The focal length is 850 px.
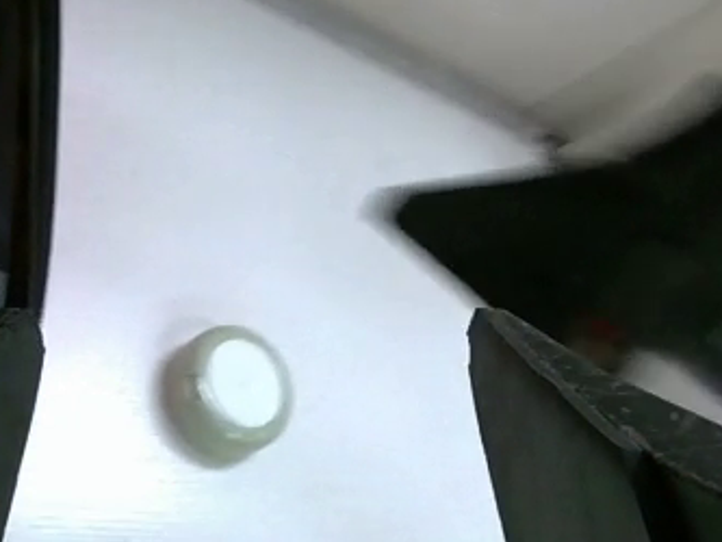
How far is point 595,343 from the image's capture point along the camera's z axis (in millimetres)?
255

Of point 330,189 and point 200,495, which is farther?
point 330,189

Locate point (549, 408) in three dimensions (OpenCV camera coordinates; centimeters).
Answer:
(2.3, 1.7, 10.8)

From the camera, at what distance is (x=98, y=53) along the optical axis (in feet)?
1.791

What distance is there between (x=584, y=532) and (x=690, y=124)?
18.4cm

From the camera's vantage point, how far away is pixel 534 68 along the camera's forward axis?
3.002 ft

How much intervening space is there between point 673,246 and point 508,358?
14.0 centimetres

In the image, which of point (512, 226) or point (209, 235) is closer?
point (512, 226)

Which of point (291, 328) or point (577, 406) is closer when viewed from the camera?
point (577, 406)

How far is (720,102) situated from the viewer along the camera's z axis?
24.9 centimetres

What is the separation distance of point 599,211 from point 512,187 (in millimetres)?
28

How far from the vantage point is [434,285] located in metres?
0.705

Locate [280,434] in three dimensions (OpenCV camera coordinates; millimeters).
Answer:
(-47, 95, 496)

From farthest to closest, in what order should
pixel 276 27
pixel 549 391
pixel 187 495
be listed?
pixel 276 27, pixel 187 495, pixel 549 391

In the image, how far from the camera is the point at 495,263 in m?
0.275

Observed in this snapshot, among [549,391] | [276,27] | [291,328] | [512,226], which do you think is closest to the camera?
[549,391]

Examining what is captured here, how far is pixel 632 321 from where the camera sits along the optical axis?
25.0cm

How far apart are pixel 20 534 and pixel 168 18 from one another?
0.381m

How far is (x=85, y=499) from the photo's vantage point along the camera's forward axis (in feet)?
1.381

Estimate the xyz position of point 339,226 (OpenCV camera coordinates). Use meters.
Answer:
(-0.017, -0.034, 0.651)

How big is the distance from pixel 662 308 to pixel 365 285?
40.6 centimetres

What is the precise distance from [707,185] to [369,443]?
0.373m

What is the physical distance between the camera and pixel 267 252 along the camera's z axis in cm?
58.4
